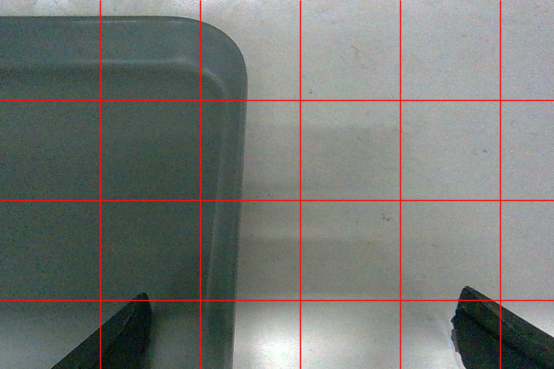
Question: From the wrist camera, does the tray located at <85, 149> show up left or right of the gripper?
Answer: Left.

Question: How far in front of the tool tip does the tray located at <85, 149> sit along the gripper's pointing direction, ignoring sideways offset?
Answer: 4.6 centimeters.

